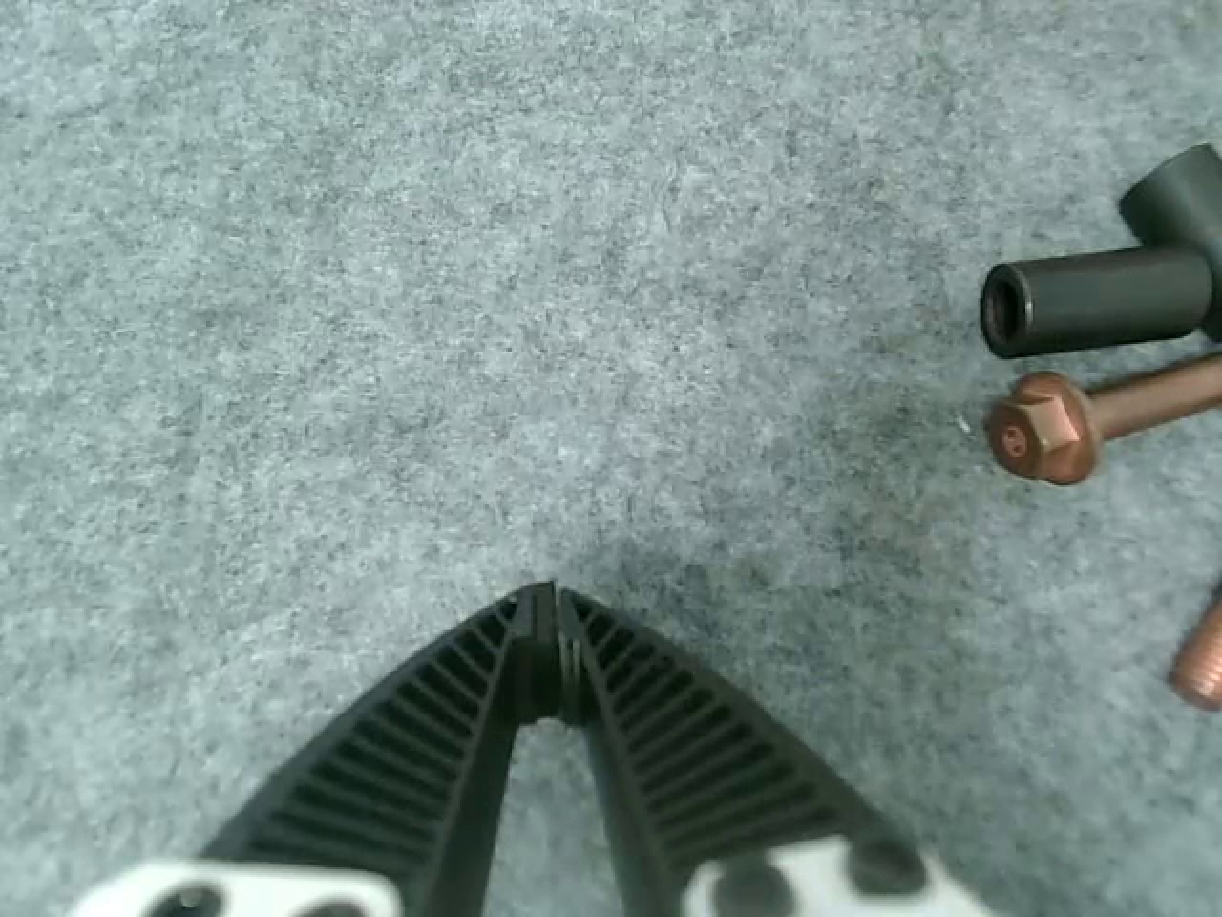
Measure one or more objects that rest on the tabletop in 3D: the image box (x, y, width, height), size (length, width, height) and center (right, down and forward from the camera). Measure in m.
- black cylindrical tube: [981, 246, 231, 111]; [0.036, 0.016, 0.018]; [0.089, -0.027, 0.163] m

